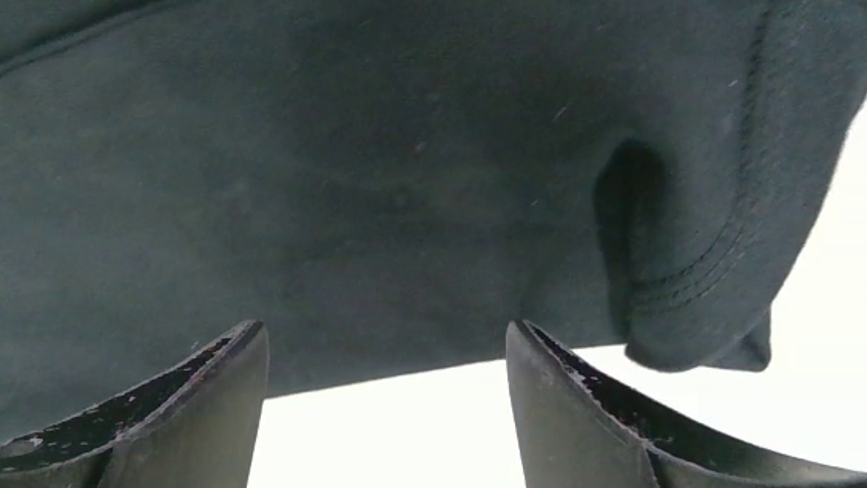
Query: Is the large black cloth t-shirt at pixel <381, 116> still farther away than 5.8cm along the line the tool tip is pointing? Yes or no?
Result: No.
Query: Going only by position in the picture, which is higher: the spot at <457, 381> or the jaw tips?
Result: The jaw tips.
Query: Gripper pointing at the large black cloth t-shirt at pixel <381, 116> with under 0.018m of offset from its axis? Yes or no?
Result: No.
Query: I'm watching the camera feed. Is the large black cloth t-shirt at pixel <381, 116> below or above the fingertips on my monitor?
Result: Above.
